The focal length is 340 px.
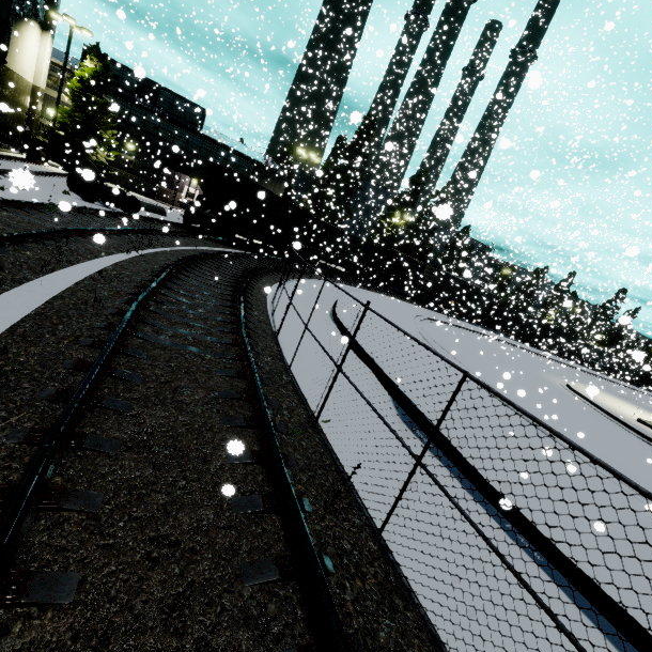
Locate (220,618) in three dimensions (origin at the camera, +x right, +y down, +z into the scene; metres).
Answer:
(-0.72, 2.00, 2.32)

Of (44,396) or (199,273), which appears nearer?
(44,396)

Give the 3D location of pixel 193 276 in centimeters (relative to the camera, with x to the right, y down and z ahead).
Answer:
(-431, -162, 1112)

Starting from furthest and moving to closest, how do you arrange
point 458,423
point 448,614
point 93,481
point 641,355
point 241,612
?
point 458,423, point 641,355, point 448,614, point 93,481, point 241,612

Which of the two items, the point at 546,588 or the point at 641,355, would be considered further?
the point at 641,355

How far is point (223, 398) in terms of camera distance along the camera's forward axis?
4.93 metres

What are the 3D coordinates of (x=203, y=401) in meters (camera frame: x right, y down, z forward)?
(-1.68, 1.03, 4.67)

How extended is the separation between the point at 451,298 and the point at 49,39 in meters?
44.7

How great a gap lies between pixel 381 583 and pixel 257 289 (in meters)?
11.4

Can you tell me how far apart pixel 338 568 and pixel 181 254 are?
13052 mm

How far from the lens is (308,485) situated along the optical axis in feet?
12.8

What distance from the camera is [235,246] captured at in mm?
23851

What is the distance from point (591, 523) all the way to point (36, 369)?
28.1 ft

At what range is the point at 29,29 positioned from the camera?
23.1 metres

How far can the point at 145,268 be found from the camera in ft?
31.8

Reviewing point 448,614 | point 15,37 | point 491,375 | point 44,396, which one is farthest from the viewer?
point 15,37

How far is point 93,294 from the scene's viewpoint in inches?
263

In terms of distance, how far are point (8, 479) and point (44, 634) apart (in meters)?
1.25

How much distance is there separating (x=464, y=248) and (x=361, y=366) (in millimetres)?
56627

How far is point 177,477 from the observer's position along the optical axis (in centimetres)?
329

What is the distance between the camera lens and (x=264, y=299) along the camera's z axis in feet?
40.7

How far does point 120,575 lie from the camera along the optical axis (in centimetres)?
232

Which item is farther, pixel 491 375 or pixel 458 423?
pixel 491 375
